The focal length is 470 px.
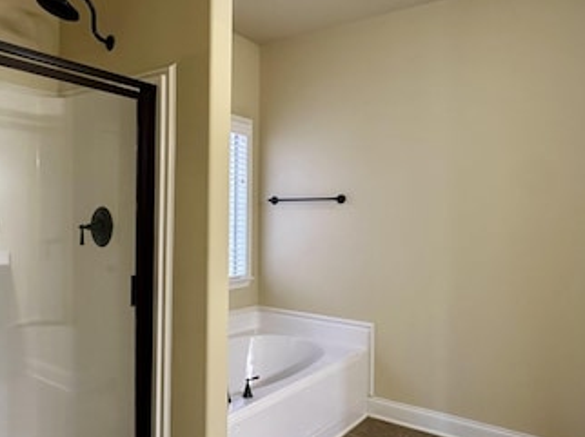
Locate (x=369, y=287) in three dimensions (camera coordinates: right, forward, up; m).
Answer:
(0.51, 3.03, -0.45)

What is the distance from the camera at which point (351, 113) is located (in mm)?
3098

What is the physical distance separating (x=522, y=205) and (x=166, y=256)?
6.09ft

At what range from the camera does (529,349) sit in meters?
2.46

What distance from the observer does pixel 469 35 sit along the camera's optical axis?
265 centimetres

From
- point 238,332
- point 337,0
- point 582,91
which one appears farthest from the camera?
point 238,332

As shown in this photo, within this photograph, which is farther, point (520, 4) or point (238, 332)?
point (238, 332)

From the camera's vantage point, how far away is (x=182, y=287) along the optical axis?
6.13 ft

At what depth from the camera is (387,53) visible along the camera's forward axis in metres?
2.95

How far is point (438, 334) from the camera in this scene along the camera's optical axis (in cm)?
276

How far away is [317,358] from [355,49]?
203 cm

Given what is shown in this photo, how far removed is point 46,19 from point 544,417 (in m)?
3.27

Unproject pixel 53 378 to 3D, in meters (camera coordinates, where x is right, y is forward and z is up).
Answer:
(-0.99, 2.02, -0.67)

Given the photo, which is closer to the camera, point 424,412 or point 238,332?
point 424,412

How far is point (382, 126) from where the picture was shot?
2971 mm

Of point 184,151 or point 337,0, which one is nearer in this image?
point 184,151

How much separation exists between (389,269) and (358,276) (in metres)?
0.23

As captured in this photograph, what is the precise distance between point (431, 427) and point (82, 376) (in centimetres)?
195

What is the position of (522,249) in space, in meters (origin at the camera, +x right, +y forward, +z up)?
(1.25, 2.49, -0.17)

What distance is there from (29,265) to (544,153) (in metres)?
2.50

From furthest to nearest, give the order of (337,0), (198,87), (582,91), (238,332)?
(238,332), (337,0), (582,91), (198,87)

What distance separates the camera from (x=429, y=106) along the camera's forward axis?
2.79m

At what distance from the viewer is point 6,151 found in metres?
1.82
